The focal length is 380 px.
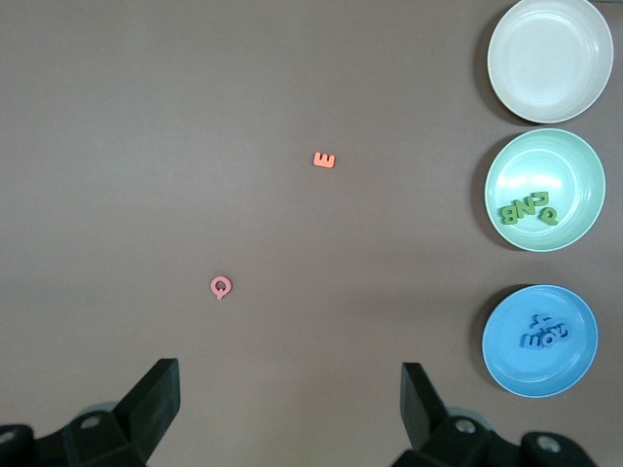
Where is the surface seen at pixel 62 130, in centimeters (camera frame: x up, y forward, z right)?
(17.2, 60.1, -40.5)

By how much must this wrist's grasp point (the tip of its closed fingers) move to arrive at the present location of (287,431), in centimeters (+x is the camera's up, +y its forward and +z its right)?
(-27.9, 49.7, -3.7)

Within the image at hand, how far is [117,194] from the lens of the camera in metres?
0.613

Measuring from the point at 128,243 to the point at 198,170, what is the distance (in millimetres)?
168

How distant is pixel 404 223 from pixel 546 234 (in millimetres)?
239

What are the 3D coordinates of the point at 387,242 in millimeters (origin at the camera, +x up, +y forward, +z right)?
(-8, 632, 123)

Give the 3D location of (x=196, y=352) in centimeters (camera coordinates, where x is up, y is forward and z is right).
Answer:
(-19.7, 64.3, -20.3)

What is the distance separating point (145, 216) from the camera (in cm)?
61.8

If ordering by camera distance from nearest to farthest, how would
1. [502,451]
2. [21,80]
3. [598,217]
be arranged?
1. [502,451]
2. [21,80]
3. [598,217]

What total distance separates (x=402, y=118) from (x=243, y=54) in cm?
27.3

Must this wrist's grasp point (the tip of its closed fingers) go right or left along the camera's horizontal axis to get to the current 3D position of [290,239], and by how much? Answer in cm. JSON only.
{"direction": "left", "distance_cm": 2.9}

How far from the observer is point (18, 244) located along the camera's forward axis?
61.7 centimetres

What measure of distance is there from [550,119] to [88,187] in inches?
29.73

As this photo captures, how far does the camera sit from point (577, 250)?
2.100ft

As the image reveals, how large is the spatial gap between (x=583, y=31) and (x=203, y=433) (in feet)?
3.014

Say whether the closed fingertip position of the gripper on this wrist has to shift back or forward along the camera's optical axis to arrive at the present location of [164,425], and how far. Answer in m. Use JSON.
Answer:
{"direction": "back", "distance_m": 0.029}

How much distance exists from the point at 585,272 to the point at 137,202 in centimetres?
76.6

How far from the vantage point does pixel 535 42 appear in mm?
601

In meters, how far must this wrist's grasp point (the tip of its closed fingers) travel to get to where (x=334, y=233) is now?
0.471

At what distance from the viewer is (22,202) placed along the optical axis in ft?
2.003

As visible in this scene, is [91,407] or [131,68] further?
[91,407]

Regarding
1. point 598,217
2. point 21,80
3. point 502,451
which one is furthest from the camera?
point 598,217

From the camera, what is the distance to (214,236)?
0.624 metres

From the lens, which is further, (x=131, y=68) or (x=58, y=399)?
(x=58, y=399)

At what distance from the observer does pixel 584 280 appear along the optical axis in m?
0.646

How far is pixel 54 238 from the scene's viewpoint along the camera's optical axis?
61.8cm
